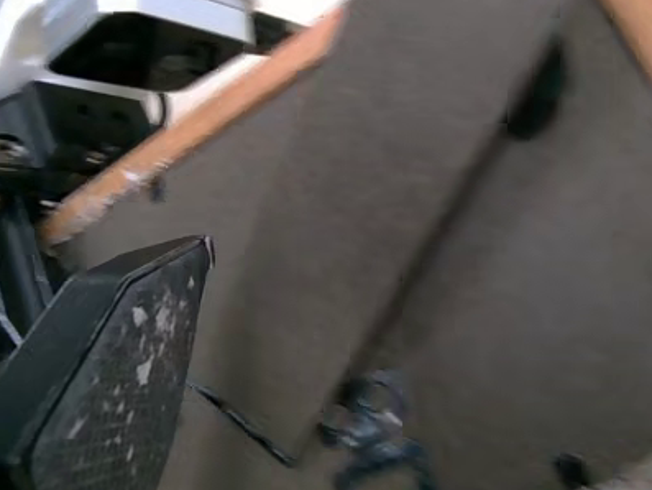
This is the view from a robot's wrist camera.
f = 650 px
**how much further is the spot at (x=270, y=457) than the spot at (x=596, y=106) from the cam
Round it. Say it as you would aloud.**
one inch

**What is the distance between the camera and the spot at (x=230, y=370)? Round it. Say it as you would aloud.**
five inches

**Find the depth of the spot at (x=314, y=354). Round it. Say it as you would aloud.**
five inches

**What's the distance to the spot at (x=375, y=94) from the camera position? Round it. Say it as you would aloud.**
five inches

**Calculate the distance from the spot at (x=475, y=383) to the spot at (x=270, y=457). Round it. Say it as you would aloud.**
two inches

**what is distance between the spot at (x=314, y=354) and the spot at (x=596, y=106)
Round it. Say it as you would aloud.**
three inches

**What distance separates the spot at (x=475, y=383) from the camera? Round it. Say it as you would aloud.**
four inches

